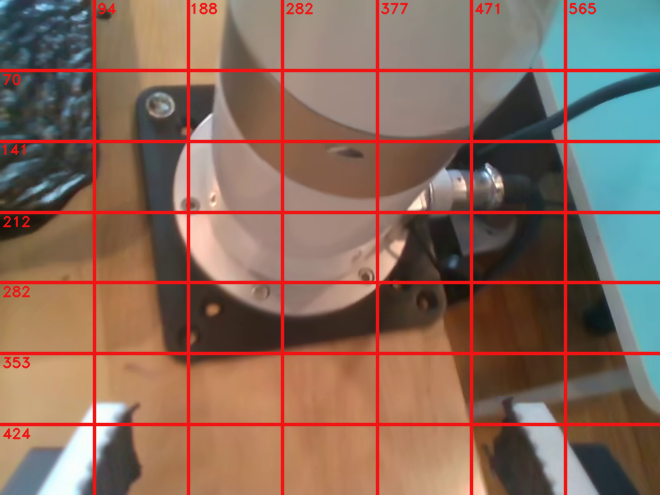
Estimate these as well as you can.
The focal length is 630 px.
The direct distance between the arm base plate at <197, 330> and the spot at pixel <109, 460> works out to 18.7 centimeters.
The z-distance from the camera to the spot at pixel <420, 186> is 18.6 centimeters.
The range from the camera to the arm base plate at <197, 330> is 29.7 centimeters.
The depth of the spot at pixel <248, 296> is 29.2 centimeters.
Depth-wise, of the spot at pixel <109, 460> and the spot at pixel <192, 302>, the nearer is the spot at pixel <109, 460>.
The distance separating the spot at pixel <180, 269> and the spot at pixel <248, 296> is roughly 3.8 centimeters.
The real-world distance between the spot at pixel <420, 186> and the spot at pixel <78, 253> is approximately 18.5 centimeters.
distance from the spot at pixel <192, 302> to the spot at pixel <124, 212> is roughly 5.7 centimeters
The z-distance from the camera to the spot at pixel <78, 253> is 29.9 centimeters.
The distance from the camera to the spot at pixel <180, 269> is 30.2 centimeters.
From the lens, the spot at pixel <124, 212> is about 31.0 centimeters away.
